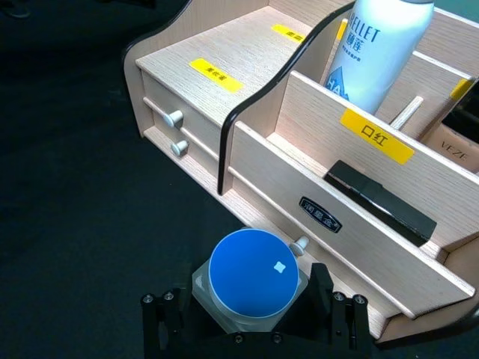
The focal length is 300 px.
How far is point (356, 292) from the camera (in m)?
0.217
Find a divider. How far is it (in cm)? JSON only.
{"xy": [412, 280], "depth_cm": 16.1}
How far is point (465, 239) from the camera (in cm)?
18.6
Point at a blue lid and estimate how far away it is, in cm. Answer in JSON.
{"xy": [253, 267], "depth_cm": 17.4}
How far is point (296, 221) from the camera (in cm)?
20.7
